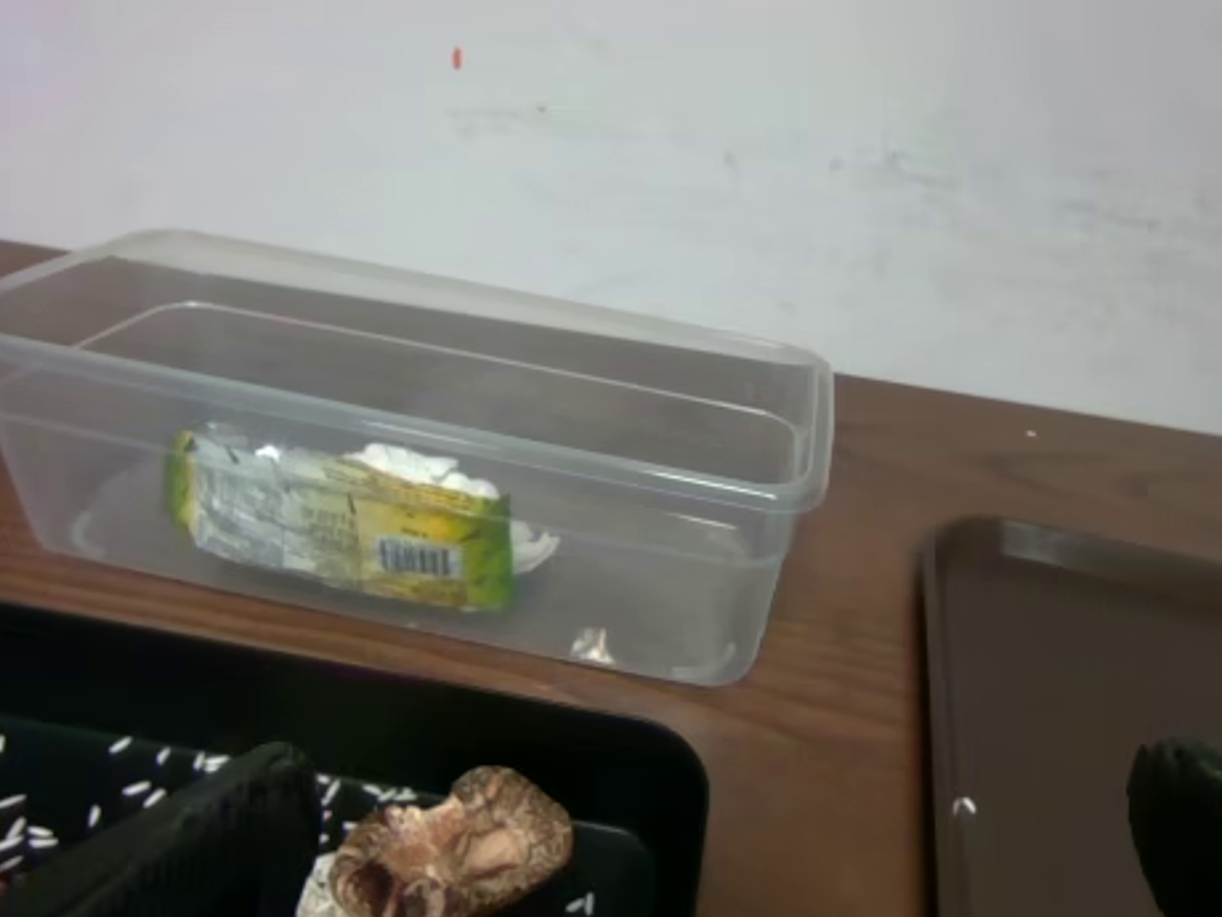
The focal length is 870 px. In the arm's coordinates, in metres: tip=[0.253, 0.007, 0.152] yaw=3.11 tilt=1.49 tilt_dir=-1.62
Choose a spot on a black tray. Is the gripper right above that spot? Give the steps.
Black tray: at (41, 679)
Spot straight below the gripper: below the picture
Error right in the picture ≈ -0.194 m
Error up in the picture ≈ 0.136 m
Picture right, in the arm's axes = (cos(yaw), sin(yaw)) = (cos(3.11), sin(3.11)) = (-1.000, 0.032)
Picture up, in the arm's axes = (-sin(yaw), cos(yaw)) = (-0.032, -1.000)
Move = error right · picture right + error up · picture up = -0.194 · (-1.000, 0.032) + 0.136 · (-0.032, -1.000) = (0.190, -0.142) m
New position = tip + move = (0.253, 0.007) + (0.190, -0.142) = (0.443, -0.135) m
Distance to move = √(0.190² + (-0.142)²) = 0.237 m
Lined up (within 0.02 m)? 0.237 ≥ 0.02, so no
